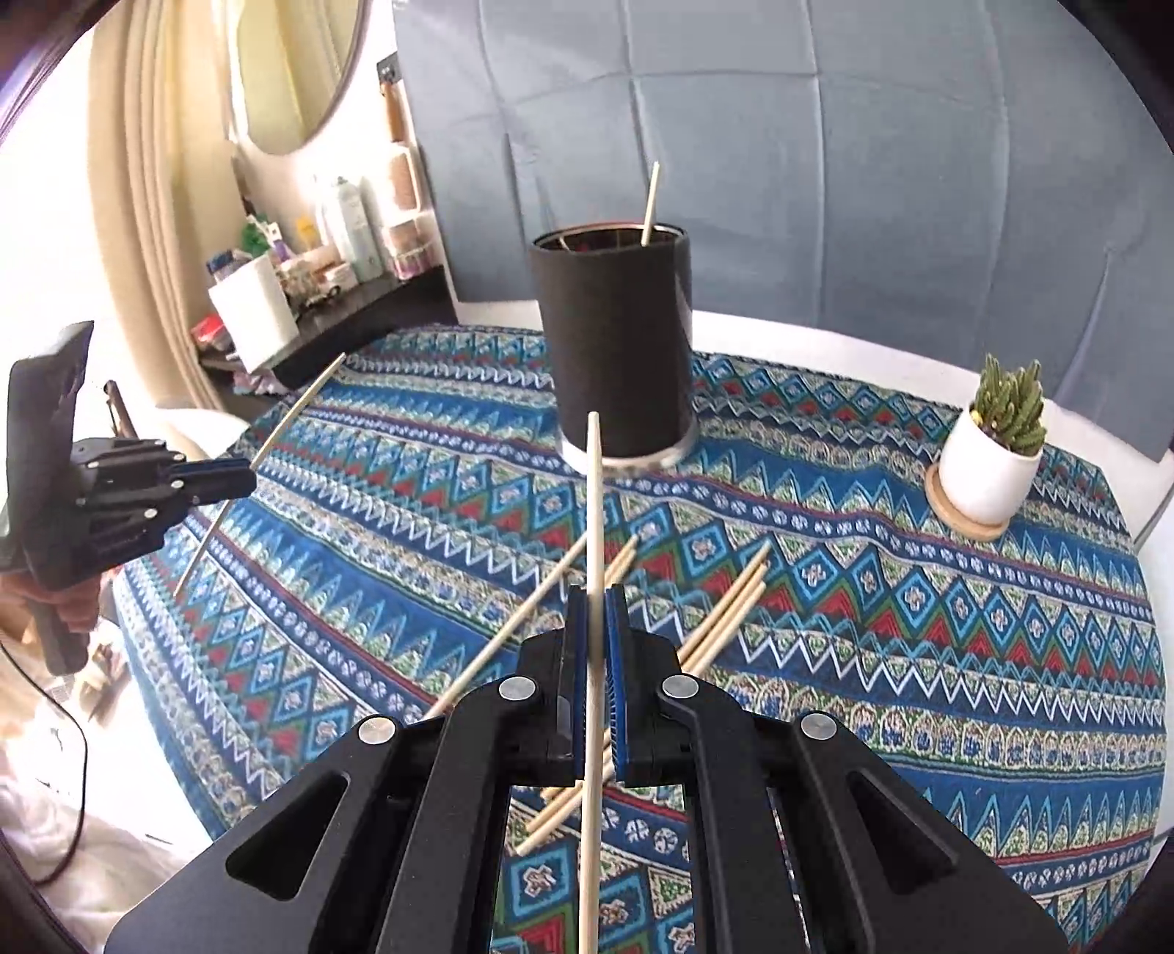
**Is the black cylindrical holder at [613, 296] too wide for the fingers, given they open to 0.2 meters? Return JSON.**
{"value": false}

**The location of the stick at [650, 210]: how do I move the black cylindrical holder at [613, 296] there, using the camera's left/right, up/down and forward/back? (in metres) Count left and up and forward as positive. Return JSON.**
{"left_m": -0.031, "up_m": 0.091, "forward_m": 0.037}

